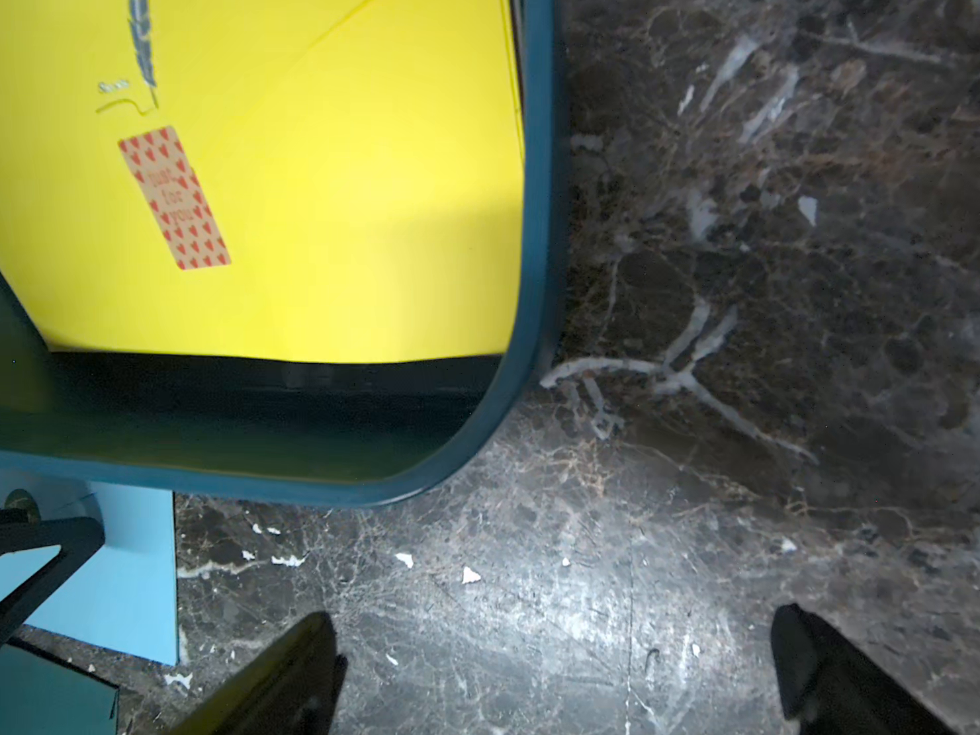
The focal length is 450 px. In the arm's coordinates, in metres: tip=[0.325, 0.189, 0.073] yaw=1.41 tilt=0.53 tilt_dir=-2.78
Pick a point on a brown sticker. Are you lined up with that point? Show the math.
Brown sticker: pixel (174, 197)
Where the gripper would land: (607, 529)
Error right in the picture ≈ -0.125 m
Error up in the picture ≈ 0.099 m
Picture right, in the arm's axes = (cos(yaw), sin(yaw)) = (cos(1.41), sin(1.41)) = (0.160, 0.987)
Picture up, in the arm's axes = (-sin(yaw), cos(yaw)) = (-0.987, 0.160)
Move = error right · picture right + error up · picture up = -0.125 · (0.160, 0.987) + 0.099 · (-0.987, 0.160) = (-0.118, -0.108) m
Target = tip + move = (0.325, 0.189) + (-0.118, -0.108) = (0.207, 0.081) m
Length of the move = √((-0.118)² + (-0.108)²) = 0.160 m
Lined up (within 0.02 m)? 0.160 ≥ 0.02, so no
